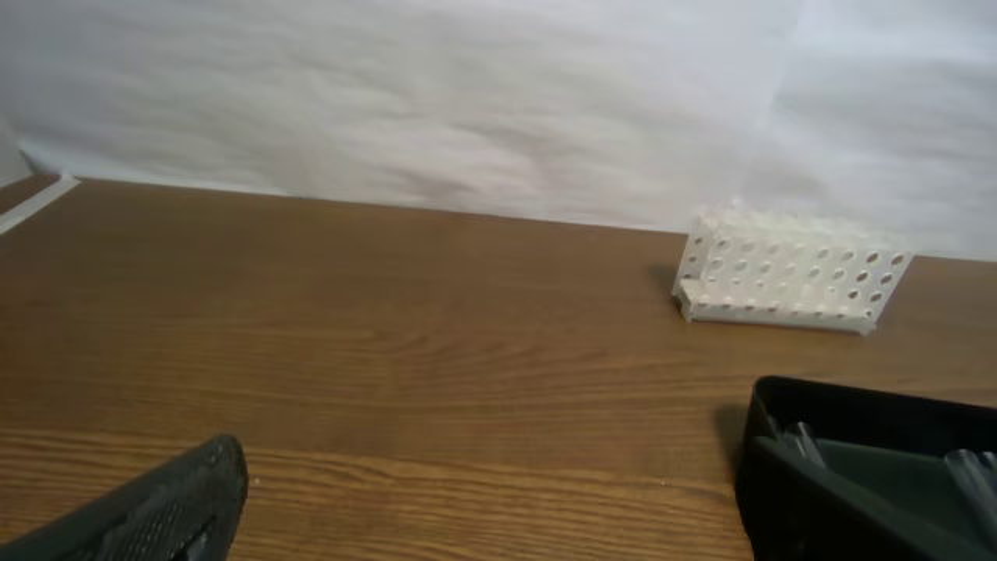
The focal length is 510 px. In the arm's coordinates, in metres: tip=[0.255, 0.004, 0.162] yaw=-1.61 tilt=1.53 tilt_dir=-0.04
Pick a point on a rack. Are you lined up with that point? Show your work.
Rack: pixel (792, 273)
Spot straight below the gripper: below the picture
Error right in the picture ≈ 0.263 m
Error up in the picture ≈ 0.348 m
Picture right, in the arm's axes = (cos(yaw), sin(yaw)) = (cos(-1.61), sin(-1.61)) = (-0.039, -0.999)
Picture up, in the arm's axes = (-sin(yaw), cos(yaw)) = (0.999, -0.039)
Move = error right × picture right + error up × picture up = 0.263 × (-0.039, -0.999) + 0.348 × (0.999, -0.039) = (0.337, -0.276) m
Goal = tip + move = (0.255, 0.004) + (0.337, -0.276) = (0.592, -0.272) m
Distance to move = √(0.337² + (-0.276)²) = 0.436 m
Lined up (within 0.02 m)? 0.436 ≥ 0.02, so no
